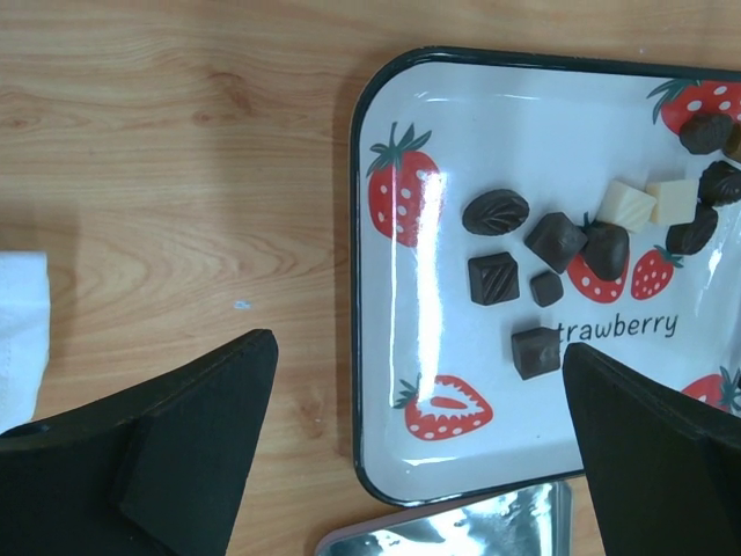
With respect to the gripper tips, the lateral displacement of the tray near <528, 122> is 5.7 cm right.
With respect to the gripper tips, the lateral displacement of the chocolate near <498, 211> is 4.1 cm right.
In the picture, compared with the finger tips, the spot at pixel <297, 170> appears higher.
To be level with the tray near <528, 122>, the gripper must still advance 16.2 cm.
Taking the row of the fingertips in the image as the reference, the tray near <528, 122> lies above it.
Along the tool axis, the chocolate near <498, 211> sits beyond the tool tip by 12.2 cm.
